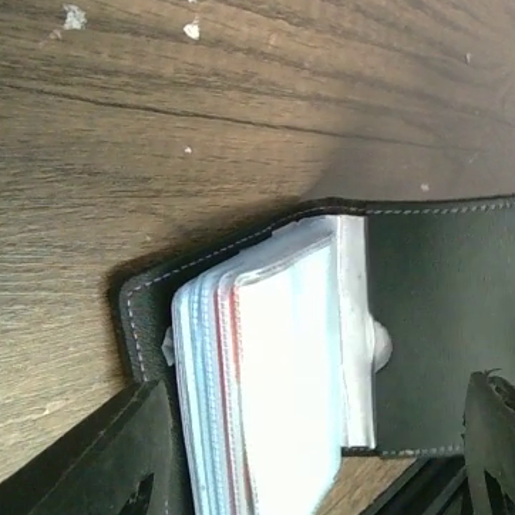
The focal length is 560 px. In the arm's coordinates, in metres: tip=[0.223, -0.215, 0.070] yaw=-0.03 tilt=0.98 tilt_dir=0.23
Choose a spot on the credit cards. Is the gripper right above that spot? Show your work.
Credit cards: pixel (280, 387)
Where the gripper would land: (96, 323)
Offset right in the picture: about 0.041 m
Offset up in the picture: about -0.030 m
Picture right, in the arm's axes = (cos(yaw), sin(yaw)) = (cos(-0.03), sin(-0.03)) = (1.000, -0.030)
Picture up, in the arm's axes = (-sin(yaw), cos(yaw)) = (0.030, 1.000)
Move = offset right * picture right + offset up * picture up = 0.041 * (1.000, -0.030) + (-0.030) * (0.030, 1.000) = (0.040, -0.031) m
Goal = tip + move = (0.223, -0.215) + (0.040, -0.031) = (0.263, -0.246) m
Distance to move = sqrt(0.040^2 + (-0.031)^2) = 0.051 m
Lined up (within 0.02 m)? 0.051 >= 0.02, so no
